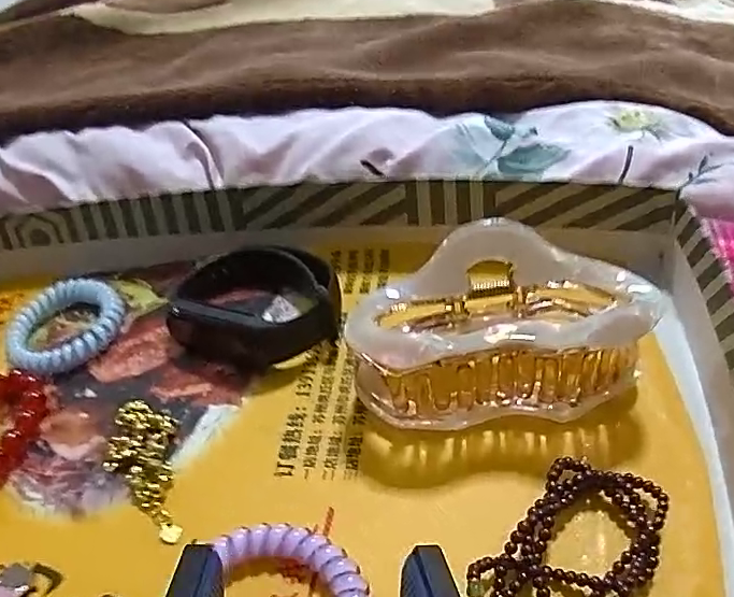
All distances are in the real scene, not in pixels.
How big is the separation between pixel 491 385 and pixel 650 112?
1.212 feet

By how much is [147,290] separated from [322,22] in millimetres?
534

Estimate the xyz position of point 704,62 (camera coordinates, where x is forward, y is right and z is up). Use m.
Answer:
(0.584, 0.344, 0.250)

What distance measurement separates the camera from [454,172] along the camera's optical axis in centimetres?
44.9

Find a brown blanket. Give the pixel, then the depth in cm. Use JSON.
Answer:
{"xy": [506, 1], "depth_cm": 73.0}

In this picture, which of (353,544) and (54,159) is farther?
(54,159)

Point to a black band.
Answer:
(254, 313)

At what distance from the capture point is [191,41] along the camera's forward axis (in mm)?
687

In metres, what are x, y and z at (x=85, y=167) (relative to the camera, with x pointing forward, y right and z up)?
(0.515, -0.232, 0.116)

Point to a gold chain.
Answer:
[146,458]

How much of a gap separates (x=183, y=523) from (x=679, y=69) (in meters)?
0.60

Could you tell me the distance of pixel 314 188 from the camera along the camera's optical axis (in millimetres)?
256

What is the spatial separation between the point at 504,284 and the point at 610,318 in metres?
0.04

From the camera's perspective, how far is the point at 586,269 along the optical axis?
0.19m

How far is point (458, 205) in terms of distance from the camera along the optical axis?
250 millimetres

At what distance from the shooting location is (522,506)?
17.0cm

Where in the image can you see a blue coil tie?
(66, 324)

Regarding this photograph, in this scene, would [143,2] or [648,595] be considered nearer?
[648,595]

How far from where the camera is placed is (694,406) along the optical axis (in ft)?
0.63

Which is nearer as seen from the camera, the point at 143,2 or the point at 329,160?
the point at 329,160

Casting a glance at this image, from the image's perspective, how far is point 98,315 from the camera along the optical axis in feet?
0.84
